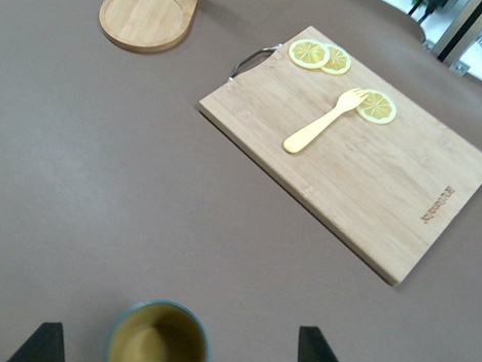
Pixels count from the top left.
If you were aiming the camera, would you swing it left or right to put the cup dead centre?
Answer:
Left
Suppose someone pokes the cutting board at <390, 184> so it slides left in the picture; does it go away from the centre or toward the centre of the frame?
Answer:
Toward the centre
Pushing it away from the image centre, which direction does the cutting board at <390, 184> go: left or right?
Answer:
Right
